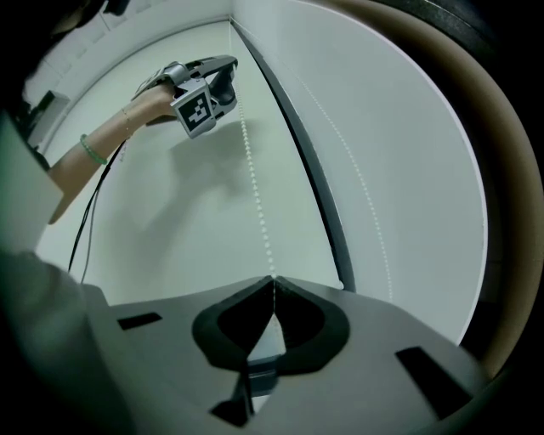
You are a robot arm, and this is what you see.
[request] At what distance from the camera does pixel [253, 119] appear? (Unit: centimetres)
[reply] 28.2 centimetres.
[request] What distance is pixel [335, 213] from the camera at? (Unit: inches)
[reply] 10.9 inches.
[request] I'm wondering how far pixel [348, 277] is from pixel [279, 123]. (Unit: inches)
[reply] 16.9 inches.
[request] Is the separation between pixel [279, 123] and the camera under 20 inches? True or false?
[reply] True.
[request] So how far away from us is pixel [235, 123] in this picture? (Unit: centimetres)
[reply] 27.1 centimetres.
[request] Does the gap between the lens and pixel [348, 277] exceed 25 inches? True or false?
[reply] False.
